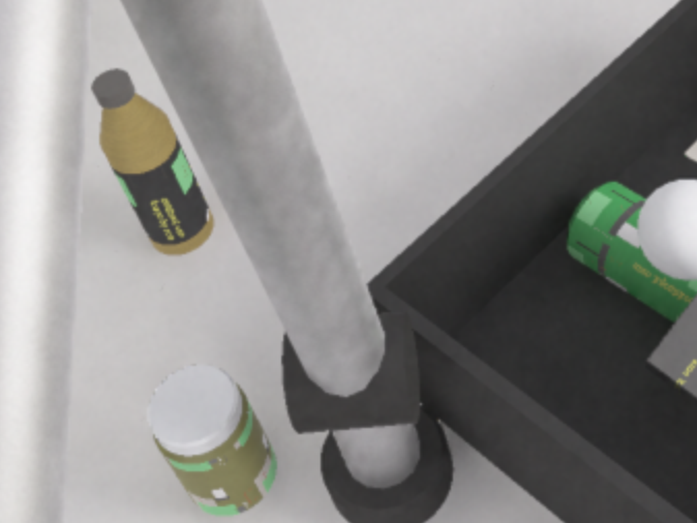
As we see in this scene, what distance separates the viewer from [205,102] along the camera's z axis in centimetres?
47.3

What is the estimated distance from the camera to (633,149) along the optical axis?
37.32 inches

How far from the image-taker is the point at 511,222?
2.847ft

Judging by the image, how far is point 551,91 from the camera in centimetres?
102.8

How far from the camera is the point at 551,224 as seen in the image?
35.96 inches
